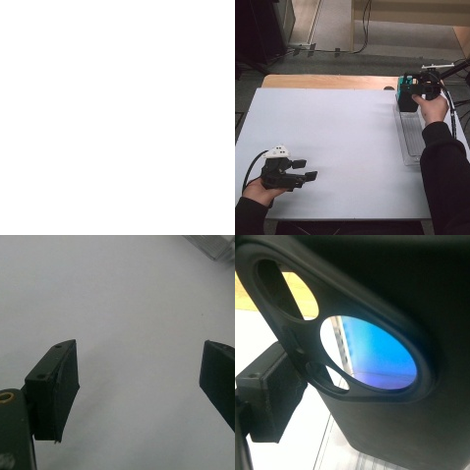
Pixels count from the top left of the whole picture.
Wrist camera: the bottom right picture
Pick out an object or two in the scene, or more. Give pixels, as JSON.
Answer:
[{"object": "black phone case", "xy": [436, 382]}]

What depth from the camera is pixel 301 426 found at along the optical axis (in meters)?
0.223

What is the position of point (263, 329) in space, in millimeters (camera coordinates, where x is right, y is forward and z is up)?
(-123, 308, 32)

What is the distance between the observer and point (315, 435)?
0.214 m

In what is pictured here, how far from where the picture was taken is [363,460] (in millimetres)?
188

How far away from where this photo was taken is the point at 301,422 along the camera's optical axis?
0.738ft

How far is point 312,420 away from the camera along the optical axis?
8.74 inches

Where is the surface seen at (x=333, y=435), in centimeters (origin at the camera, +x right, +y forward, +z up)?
(-1.8, 20.8, -8.0)

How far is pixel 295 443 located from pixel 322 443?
0.030 metres

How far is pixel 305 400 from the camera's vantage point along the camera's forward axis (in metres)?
0.236

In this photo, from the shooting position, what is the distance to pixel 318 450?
20.6cm

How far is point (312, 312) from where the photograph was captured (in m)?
0.322

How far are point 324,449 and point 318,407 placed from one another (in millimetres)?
41
